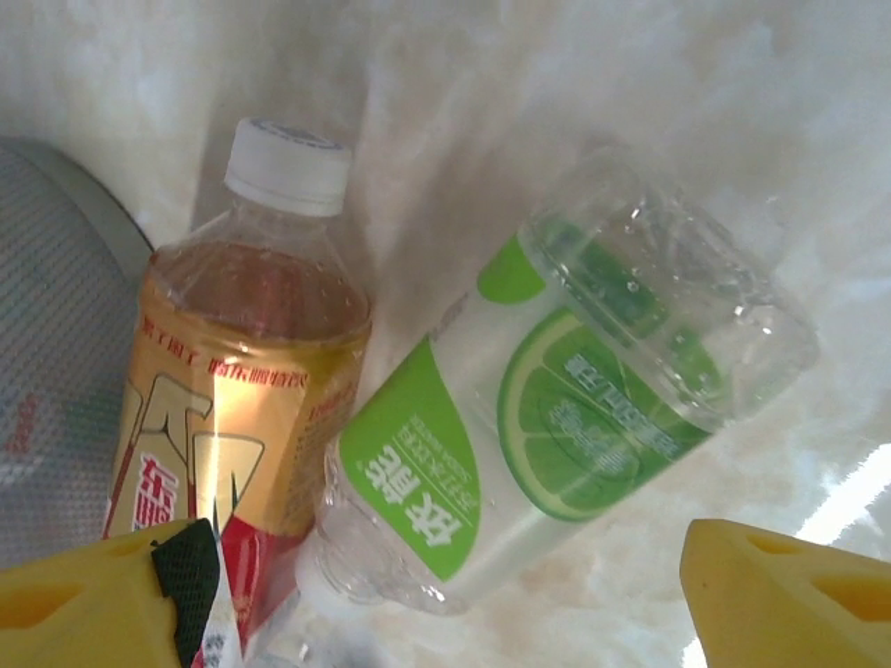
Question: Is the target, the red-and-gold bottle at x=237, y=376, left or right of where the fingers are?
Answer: left

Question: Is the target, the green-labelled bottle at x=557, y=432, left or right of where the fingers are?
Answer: right

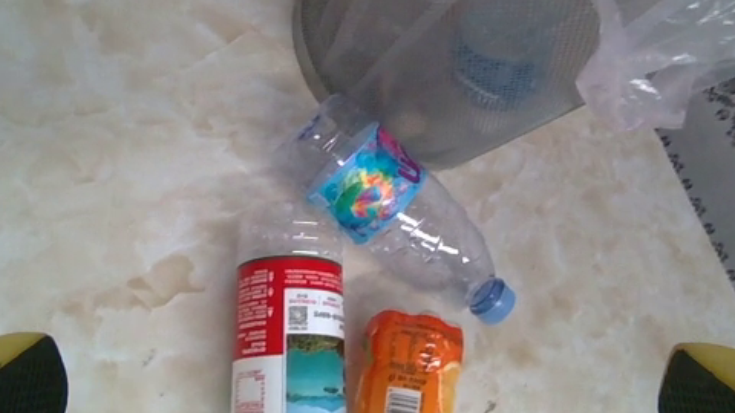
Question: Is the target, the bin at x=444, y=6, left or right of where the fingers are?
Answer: right

